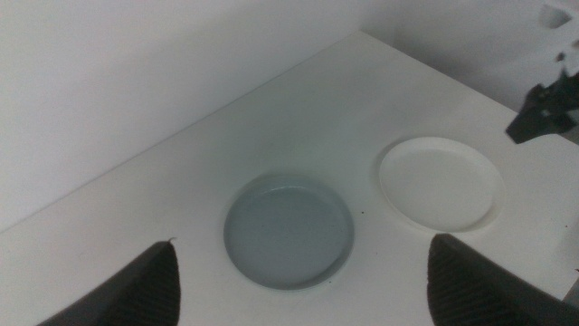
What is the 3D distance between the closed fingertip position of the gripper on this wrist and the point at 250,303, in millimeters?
442

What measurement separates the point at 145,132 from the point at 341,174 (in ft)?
1.105

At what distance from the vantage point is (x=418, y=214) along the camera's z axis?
0.603 meters

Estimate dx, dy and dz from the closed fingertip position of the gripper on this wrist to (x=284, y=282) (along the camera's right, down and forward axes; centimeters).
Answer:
(-1.6, 12.8, 42.5)

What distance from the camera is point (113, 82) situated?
60.1 cm

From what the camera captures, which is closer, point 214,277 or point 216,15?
point 214,277

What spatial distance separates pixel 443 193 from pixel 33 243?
0.616 metres

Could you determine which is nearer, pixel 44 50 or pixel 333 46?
pixel 44 50

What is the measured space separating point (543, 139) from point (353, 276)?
414mm

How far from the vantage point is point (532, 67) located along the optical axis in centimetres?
82.7

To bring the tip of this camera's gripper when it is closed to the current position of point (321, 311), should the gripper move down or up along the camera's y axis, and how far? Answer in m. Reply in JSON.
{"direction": "down", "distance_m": 0.157}

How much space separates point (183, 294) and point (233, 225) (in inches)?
4.61

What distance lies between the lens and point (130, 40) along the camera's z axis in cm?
58.1

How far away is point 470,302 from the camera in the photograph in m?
0.093

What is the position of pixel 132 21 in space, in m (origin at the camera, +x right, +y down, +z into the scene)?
(-0.223, -0.199, 0.568)

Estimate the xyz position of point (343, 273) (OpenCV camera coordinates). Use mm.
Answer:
(66, 145, 551)

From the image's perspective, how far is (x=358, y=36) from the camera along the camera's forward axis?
90.7cm

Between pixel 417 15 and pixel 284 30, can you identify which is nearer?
pixel 284 30

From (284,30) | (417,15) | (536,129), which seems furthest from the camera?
(417,15)

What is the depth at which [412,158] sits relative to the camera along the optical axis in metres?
0.670

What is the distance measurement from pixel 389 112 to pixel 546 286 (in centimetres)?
36.8

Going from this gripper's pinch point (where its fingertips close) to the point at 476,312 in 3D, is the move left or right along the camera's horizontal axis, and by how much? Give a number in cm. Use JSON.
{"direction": "right", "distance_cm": 3.7}

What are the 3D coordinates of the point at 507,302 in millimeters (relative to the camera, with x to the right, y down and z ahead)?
(42, 27, 80)

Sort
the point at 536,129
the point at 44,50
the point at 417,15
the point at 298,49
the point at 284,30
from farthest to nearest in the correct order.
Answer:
1. the point at 417,15
2. the point at 298,49
3. the point at 284,30
4. the point at 44,50
5. the point at 536,129

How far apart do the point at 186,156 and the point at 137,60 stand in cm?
17.7

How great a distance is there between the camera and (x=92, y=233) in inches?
24.14

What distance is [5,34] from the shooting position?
1.550ft
